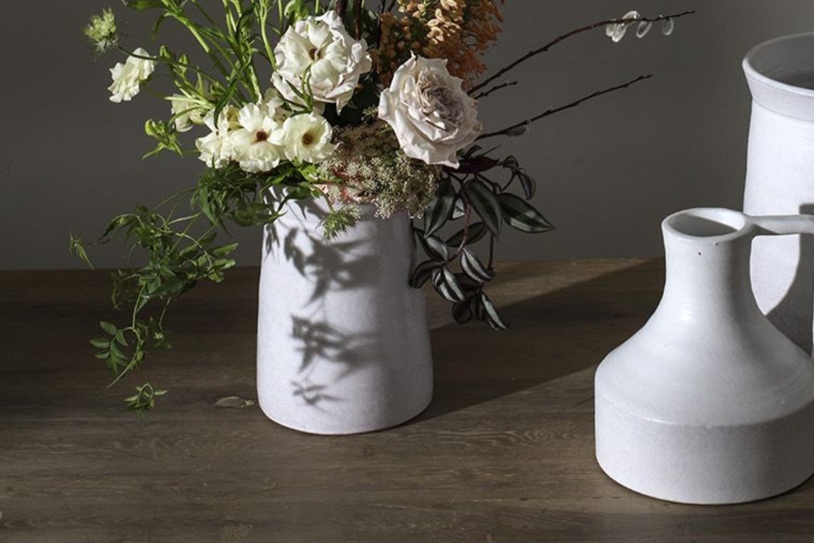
If I'm looking through this camera, how far away is the small white ceramic jug, in feet?
roughly 5.6 ft
How far off is the floral arrangement from whoever took this picture, in feet?
roughly 6.0 ft
